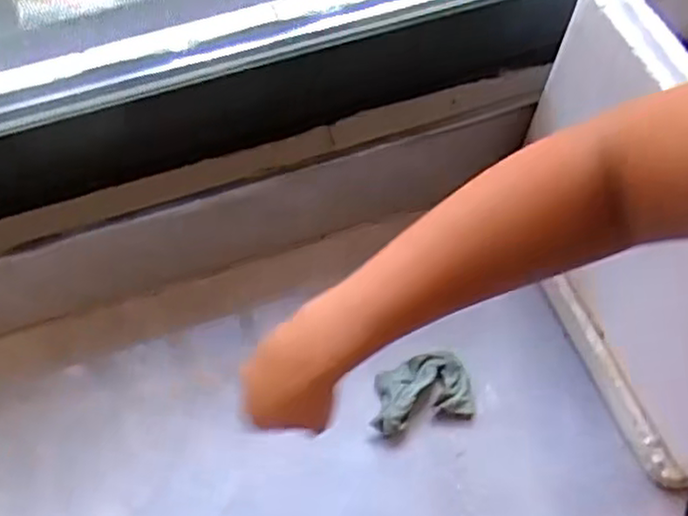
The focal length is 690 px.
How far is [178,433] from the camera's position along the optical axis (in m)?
0.653

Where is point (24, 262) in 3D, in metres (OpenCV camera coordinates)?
(-0.282, 0.004, 0.600)

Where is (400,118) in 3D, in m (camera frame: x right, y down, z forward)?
(0.052, -0.130, 0.651)

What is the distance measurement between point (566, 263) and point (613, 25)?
218mm

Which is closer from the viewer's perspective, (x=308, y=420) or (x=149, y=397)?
(x=308, y=420)

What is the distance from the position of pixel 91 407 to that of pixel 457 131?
441 millimetres

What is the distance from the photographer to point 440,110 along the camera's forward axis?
0.657 meters

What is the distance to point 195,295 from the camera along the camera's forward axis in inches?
28.28

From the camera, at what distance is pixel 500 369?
0.685 metres

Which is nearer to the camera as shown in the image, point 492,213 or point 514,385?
point 492,213

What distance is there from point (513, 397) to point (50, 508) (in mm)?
442

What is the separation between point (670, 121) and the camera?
1.153 ft

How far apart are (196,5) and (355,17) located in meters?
0.162

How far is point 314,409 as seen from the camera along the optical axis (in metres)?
0.433

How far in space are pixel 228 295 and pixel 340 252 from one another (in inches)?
5.01

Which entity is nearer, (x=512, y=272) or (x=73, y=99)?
(x=512, y=272)

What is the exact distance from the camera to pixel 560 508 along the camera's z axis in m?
0.640

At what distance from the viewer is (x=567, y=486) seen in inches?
25.49

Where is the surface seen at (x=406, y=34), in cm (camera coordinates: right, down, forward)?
(5.3, -18.8, 58.9)

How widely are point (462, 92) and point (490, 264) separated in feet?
1.059

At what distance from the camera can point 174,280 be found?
0.693m

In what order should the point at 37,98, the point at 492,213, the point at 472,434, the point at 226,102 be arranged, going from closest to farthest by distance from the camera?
1. the point at 492,213
2. the point at 37,98
3. the point at 226,102
4. the point at 472,434

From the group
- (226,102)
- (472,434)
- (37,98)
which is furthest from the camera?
(472,434)
